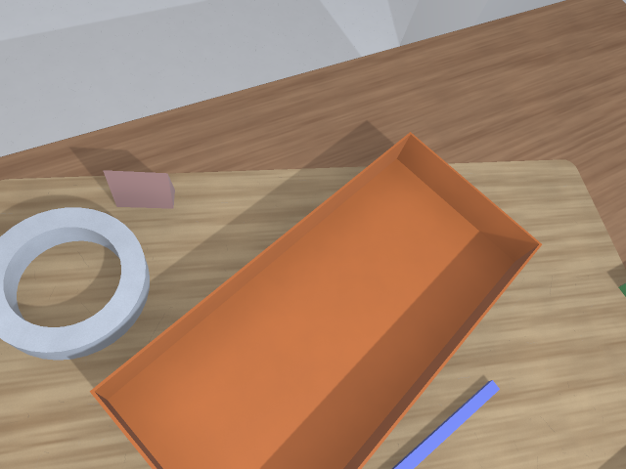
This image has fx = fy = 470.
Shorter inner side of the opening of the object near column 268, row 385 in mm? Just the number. 147
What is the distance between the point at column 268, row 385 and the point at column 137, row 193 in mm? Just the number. 180
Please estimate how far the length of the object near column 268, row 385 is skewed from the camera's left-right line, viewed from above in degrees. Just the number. 46
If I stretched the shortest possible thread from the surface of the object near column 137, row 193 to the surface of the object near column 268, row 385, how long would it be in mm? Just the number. 89
